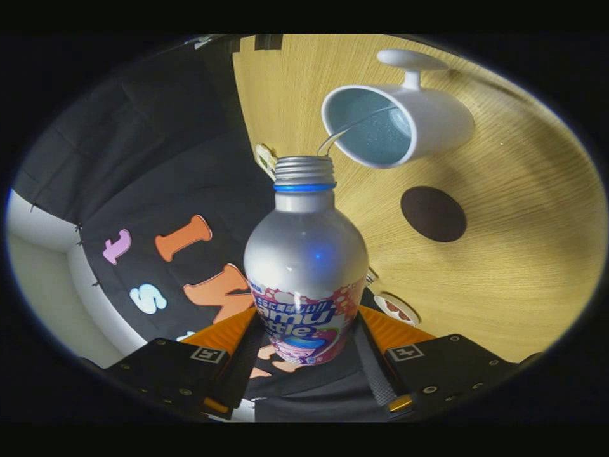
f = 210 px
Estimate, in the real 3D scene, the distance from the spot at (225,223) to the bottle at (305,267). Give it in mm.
606

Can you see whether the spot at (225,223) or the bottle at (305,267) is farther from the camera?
spot at (225,223)

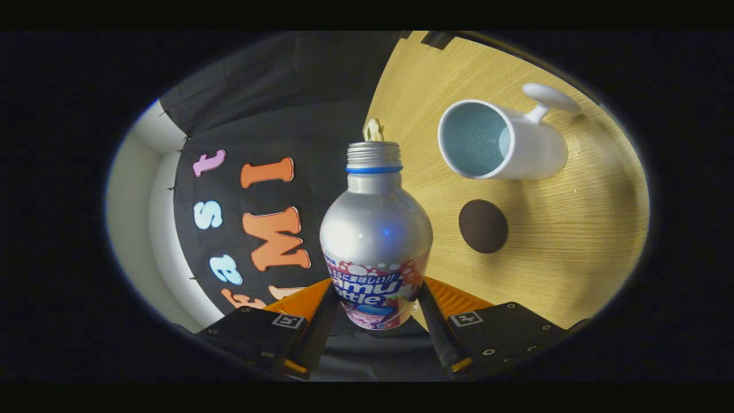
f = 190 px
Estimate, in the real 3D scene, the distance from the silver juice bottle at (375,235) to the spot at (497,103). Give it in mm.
172

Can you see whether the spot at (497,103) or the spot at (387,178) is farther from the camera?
spot at (497,103)

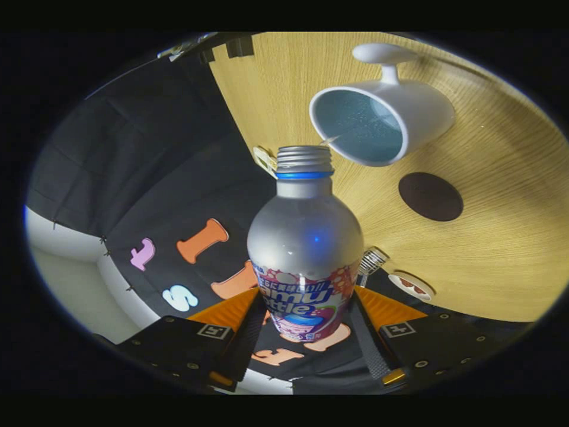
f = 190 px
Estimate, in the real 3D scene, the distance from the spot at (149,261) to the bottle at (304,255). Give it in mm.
811

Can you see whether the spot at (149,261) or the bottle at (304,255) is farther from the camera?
spot at (149,261)

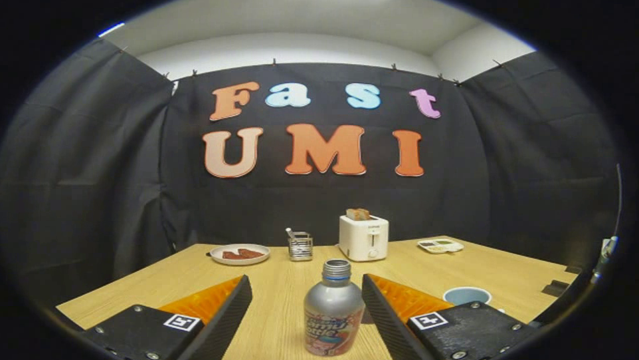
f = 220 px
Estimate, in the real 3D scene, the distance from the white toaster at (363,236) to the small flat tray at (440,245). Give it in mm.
345

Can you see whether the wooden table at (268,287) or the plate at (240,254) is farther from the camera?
plate

